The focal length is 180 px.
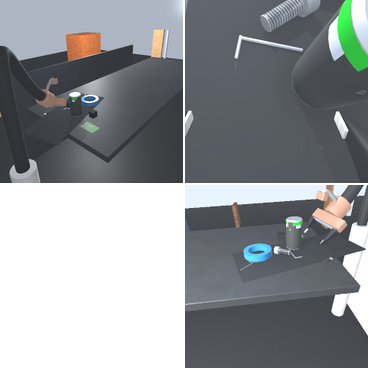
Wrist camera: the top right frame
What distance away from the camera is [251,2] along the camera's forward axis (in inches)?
8.45

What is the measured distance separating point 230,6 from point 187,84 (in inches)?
4.05

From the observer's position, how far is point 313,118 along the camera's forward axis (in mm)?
199

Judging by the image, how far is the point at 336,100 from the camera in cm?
14.6

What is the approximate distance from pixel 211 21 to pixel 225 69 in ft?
0.19

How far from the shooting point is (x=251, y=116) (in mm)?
189

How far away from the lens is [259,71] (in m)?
0.20

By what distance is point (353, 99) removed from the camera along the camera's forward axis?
0.13 m

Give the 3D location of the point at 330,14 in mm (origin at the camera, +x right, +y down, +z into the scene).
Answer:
(65, -94, 229)

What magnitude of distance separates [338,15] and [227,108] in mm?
131

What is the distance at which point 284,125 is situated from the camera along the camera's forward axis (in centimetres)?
19.3

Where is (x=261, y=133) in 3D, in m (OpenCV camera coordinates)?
(-0.016, 0.043, 0.187)

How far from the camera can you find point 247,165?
0.18m

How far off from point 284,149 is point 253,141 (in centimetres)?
3.3

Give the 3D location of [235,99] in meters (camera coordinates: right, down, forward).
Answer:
(-0.043, 0.009, 0.189)

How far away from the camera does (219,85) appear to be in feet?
0.62
